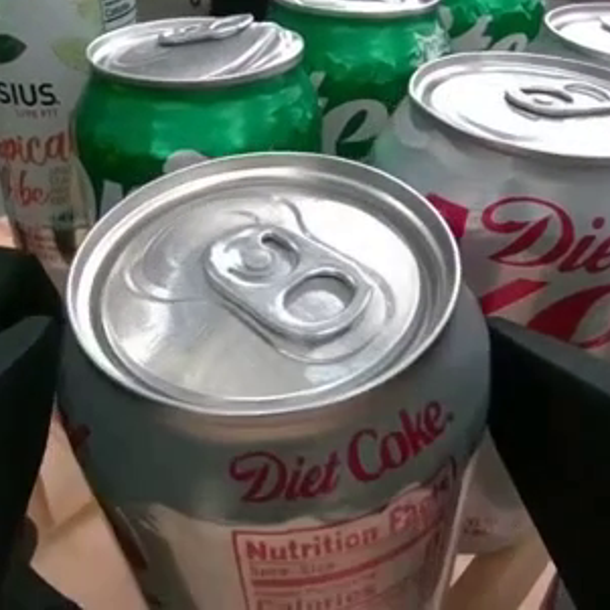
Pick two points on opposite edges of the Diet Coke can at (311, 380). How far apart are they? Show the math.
Real size ≈ 6.0 cm
Endpoints: (59, 380), (489, 380)
Size in pixels = 489 − 59 = 430 px
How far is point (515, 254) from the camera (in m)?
0.122
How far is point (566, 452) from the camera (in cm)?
8.4
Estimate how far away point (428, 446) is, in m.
0.082
